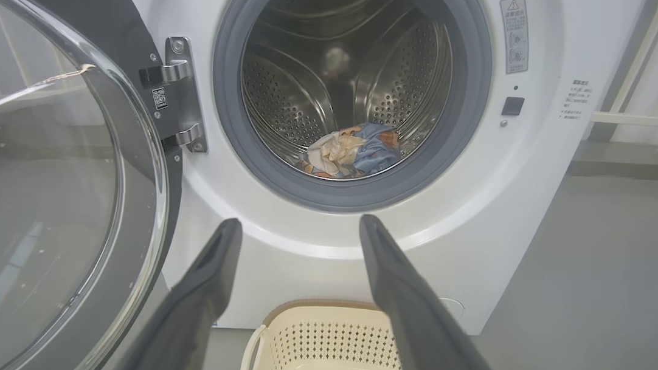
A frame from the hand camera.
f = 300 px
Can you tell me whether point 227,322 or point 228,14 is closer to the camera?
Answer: Point 228,14.
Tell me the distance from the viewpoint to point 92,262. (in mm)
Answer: 242 millimetres.
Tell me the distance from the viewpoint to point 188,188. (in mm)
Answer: 378 millimetres.
